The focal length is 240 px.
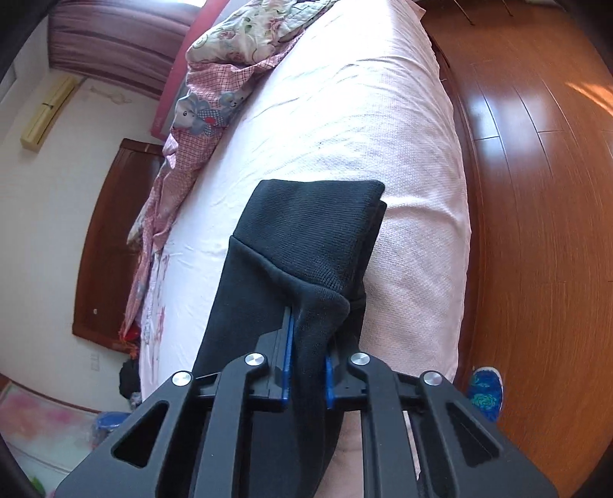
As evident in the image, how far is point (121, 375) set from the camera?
1.292 m

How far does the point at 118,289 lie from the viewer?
1490 mm

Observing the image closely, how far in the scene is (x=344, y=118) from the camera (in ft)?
0.558

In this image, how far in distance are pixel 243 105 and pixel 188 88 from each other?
15.4 centimetres

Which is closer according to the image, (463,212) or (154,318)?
(463,212)

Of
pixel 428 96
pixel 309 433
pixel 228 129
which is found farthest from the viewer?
pixel 228 129

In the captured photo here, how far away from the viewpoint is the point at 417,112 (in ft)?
0.500

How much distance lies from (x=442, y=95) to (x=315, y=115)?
15.3cm

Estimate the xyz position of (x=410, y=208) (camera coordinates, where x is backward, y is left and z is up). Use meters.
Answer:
(-0.136, -0.065, 0.030)

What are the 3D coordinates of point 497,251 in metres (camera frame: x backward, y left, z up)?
(-0.418, -0.445, 0.013)

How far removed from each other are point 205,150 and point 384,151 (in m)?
0.516

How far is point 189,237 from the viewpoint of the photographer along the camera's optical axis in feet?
1.540

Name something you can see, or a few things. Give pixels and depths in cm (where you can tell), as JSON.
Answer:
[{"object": "pants", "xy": [307, 245], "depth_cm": 11.9}, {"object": "bed", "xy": [345, 115], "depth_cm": 17.1}, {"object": "crumpled floral quilt", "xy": [245, 42]}]

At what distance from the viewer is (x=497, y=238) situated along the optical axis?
421 mm

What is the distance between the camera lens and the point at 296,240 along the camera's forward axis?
124 mm

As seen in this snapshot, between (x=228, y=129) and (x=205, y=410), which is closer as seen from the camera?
(x=205, y=410)

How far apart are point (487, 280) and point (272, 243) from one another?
52.9cm

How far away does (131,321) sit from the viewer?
113.4 centimetres
